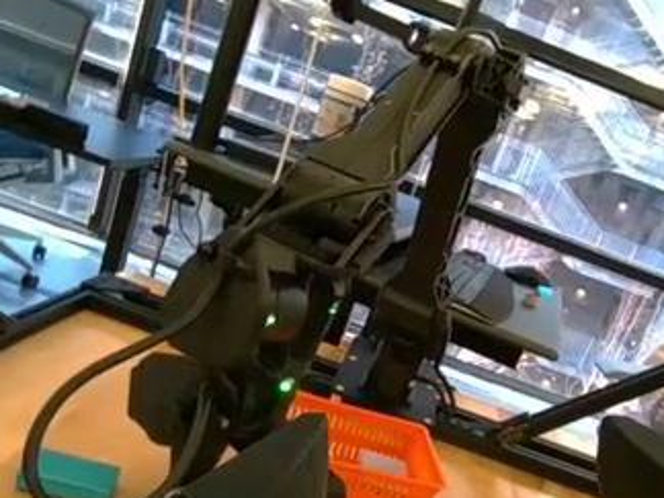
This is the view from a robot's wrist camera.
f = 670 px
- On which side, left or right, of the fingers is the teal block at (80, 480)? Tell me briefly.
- Left, judging by the image.
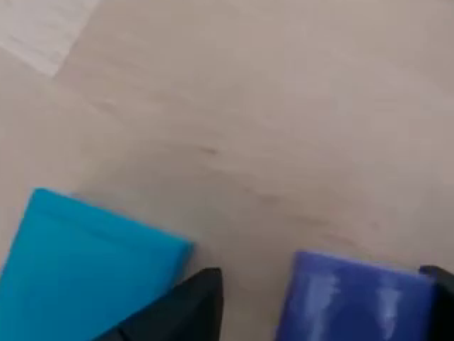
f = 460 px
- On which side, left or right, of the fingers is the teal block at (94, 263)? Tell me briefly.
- Left, judging by the image.
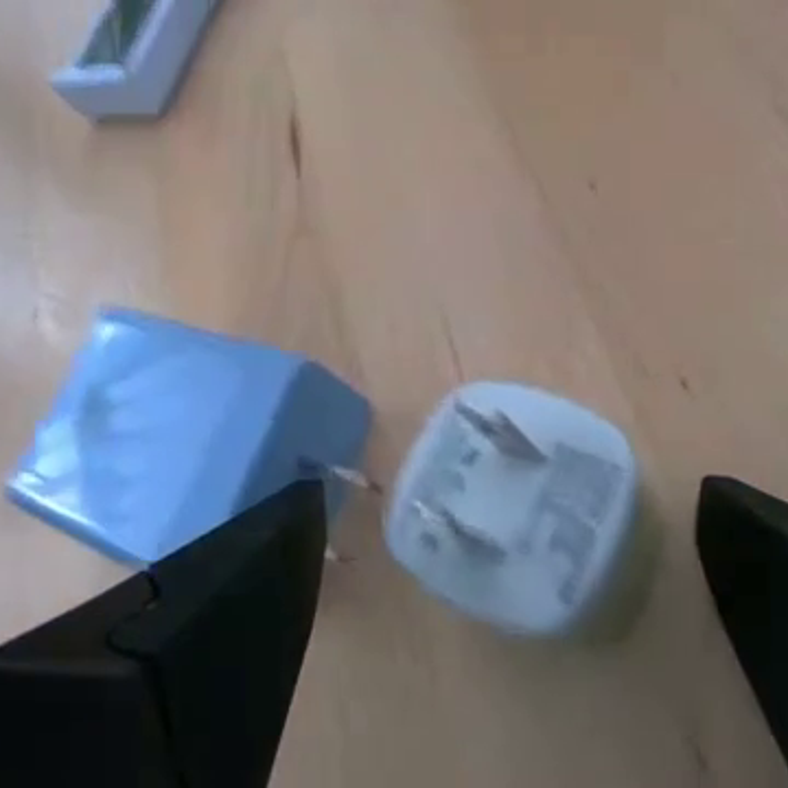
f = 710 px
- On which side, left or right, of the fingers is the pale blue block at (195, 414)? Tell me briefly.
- Left, judging by the image.
